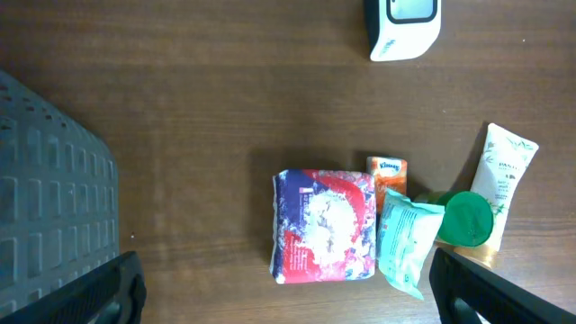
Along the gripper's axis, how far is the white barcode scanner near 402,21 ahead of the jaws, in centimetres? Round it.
around 36 centimetres

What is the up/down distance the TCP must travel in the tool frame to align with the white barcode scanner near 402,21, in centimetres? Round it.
7 centimetres up

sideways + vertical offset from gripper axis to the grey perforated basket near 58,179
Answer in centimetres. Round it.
19 centimetres left, 5 centimetres down

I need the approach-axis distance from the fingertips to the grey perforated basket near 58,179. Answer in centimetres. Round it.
around 14 centimetres

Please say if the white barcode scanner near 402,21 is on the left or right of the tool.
right

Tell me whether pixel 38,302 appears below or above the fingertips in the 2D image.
below

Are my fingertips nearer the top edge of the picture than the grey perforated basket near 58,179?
no

